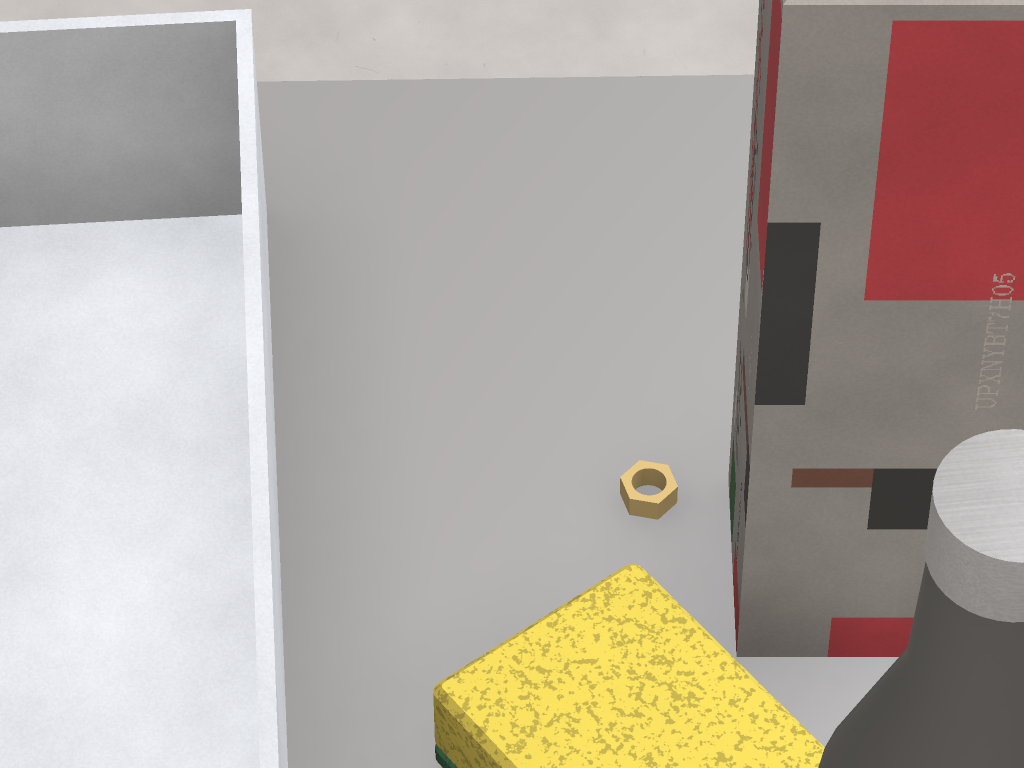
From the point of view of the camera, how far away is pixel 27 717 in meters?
0.903

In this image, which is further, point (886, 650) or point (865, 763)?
point (886, 650)

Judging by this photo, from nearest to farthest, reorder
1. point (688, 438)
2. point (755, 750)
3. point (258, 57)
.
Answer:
point (755, 750) → point (688, 438) → point (258, 57)

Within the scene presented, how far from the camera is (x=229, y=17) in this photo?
957 mm

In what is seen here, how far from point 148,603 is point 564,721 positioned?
0.390ft

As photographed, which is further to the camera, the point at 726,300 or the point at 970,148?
the point at 726,300

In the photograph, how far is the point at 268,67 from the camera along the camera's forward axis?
2143mm

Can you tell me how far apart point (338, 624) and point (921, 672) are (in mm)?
269

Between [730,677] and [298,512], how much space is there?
132 millimetres

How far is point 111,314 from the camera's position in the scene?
3.240ft

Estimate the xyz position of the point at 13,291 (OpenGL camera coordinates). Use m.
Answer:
(-0.132, 0.025, -0.993)

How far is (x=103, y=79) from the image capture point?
969 mm

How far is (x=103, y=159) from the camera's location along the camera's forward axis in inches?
39.03

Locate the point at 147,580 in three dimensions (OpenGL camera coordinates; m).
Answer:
(-0.090, -0.049, -0.930)

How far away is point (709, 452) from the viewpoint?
96.0 cm

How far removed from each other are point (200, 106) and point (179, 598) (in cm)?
13.6

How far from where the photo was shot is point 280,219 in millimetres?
1014
